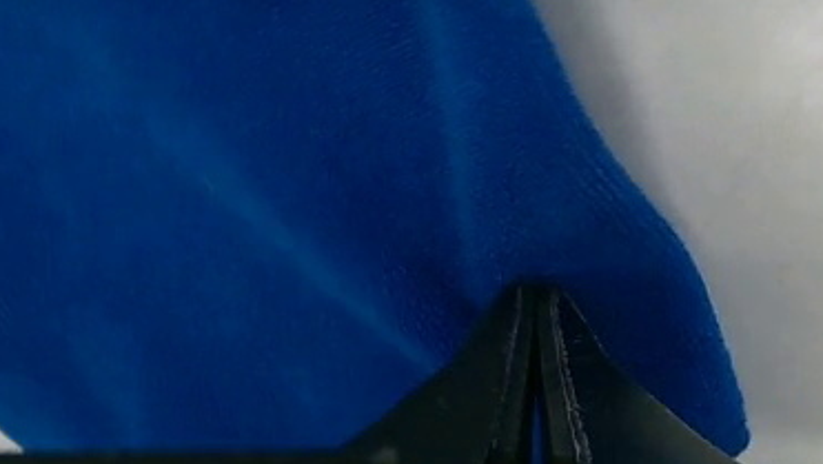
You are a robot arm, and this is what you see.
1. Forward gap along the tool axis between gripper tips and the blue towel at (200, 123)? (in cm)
1.8 centimeters
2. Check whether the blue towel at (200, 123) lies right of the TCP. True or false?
false
